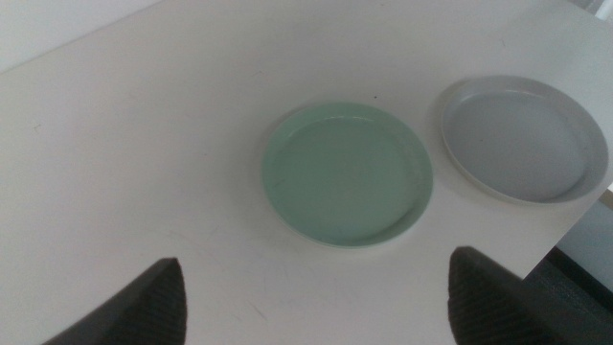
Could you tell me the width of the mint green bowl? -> 17.9 cm
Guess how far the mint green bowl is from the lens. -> 47.1 cm
